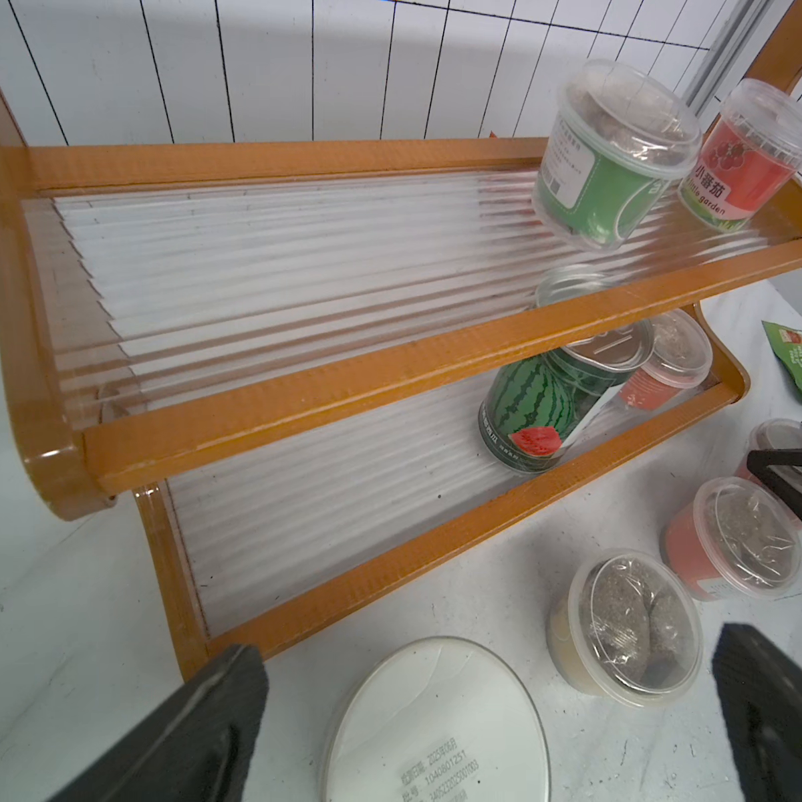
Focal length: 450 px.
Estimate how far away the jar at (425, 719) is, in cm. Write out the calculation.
True span ≈ 7.8 cm
Edges: (335, 719), (539, 719)
Span in the image = 539 − 335 = 204 px
Depth = focal length × true span ÷ span in the image = 450 × 7.8 ÷ 204 = 17.2 cm
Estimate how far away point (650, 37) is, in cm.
58.7
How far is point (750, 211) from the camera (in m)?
0.303
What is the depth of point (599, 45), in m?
0.559
